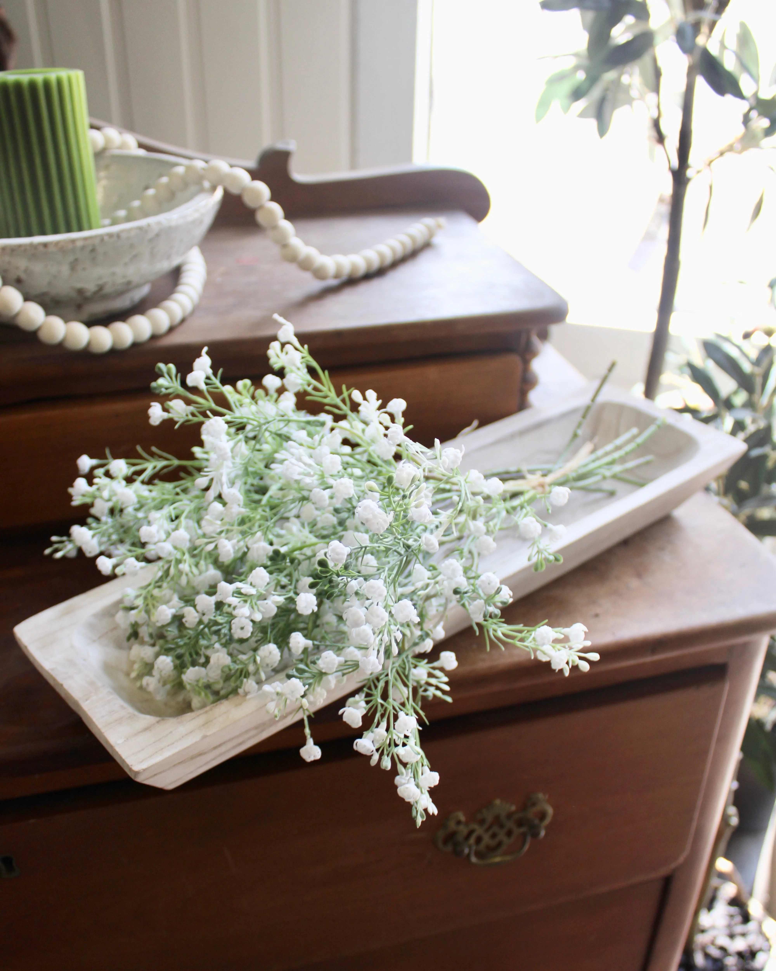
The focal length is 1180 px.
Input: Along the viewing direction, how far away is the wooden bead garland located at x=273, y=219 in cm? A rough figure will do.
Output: About 101 cm.
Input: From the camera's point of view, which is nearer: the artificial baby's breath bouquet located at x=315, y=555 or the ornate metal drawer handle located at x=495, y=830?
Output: The artificial baby's breath bouquet.
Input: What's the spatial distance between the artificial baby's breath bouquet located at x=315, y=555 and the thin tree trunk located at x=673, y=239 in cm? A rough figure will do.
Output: About 70 cm.
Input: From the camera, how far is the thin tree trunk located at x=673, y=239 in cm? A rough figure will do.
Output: About 129 cm.
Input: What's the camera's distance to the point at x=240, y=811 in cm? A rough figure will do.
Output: About 87 cm.
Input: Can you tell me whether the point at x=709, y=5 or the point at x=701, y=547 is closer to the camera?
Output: The point at x=701, y=547.
